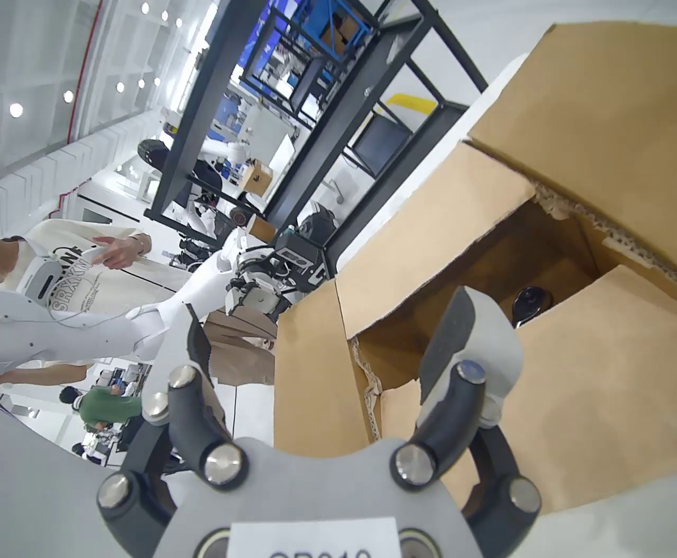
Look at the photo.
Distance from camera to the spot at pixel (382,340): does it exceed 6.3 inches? yes
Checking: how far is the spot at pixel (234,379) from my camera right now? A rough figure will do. It's 38 inches away.
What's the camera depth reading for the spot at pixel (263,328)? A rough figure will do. Looks like 41 inches.
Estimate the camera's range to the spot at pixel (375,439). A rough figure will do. The spot at pixel (375,439) sits about 9 inches away.
